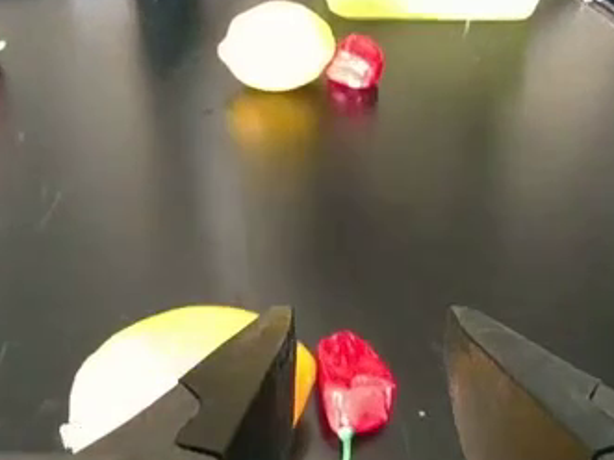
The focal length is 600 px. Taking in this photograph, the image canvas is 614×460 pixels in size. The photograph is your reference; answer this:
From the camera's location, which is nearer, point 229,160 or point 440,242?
point 440,242

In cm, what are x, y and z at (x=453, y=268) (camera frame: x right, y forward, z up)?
(7.0, 28.3, -1.8)

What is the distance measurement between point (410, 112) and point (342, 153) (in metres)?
0.064

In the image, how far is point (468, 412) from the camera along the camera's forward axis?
0.092 meters

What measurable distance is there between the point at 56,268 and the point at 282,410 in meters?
0.219

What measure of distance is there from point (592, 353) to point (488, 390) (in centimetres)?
19.4

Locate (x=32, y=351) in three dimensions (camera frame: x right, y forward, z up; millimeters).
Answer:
(-110, 242, -49)

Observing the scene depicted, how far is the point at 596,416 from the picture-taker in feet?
0.215

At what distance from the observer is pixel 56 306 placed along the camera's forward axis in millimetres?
259

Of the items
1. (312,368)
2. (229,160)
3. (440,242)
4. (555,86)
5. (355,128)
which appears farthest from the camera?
(555,86)

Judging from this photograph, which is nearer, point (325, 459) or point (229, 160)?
point (325, 459)

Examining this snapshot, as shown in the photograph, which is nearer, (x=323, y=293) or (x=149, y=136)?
(x=323, y=293)

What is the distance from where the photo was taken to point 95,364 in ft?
0.606

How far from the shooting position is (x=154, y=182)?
0.320 metres

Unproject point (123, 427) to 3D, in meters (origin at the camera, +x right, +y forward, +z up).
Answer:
(-0.019, 0.063, -0.021)

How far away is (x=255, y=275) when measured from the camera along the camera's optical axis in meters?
0.276

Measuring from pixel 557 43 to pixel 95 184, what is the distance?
356 mm

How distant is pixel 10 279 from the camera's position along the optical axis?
0.269m

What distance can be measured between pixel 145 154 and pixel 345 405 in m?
0.194

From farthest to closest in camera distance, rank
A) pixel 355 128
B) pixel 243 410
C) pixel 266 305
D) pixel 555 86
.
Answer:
pixel 555 86 > pixel 355 128 > pixel 266 305 > pixel 243 410

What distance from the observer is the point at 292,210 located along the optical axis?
309 mm

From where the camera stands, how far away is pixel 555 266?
0.287 meters
